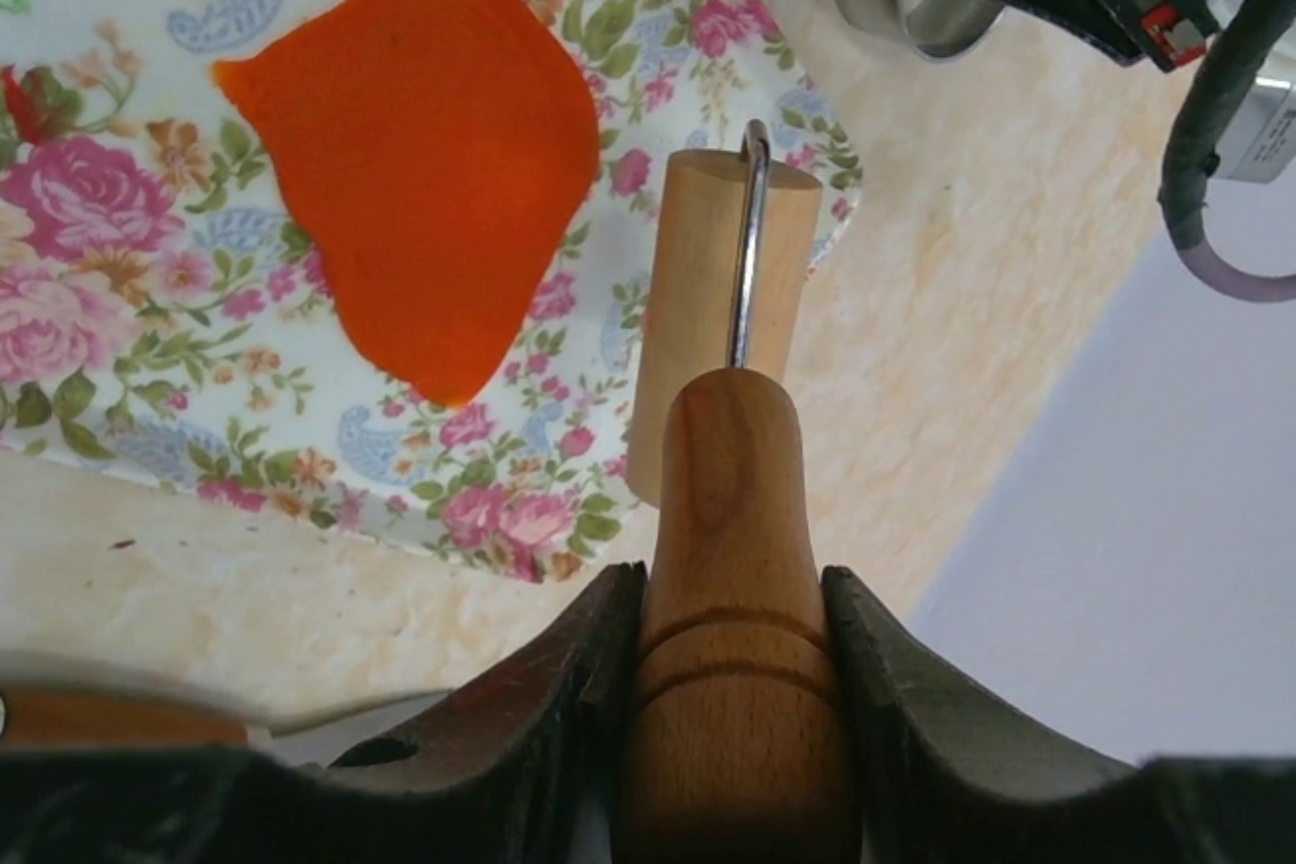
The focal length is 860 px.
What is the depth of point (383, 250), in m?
0.241
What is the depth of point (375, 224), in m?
0.236
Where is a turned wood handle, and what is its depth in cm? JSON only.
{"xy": [52, 718], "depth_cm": 23.9}
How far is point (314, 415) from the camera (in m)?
0.257
